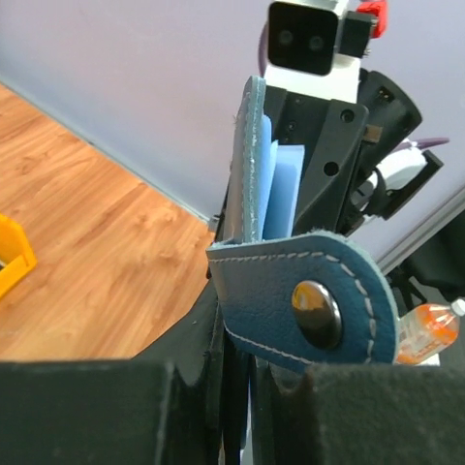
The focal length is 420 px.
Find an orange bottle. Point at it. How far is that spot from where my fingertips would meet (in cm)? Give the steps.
Where the fingertips would meet: at (240, 289), depth: about 14.9 cm
Orange bottle: at (430, 324), depth: about 87.8 cm
Forward = object depth - fingertip depth = 87.8 - 14.9 = 72.9 cm
Right of the fingertips: about 39.7 cm
Down from the fingertips: about 16.5 cm
Straight-line distance = sqrt(forward^2 + right^2 + down^2) = sqrt(72.9^2 + 39.7^2 + 16.5^2) = 84.6 cm
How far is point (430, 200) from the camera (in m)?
0.86
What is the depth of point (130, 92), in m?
0.90
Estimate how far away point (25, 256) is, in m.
0.60
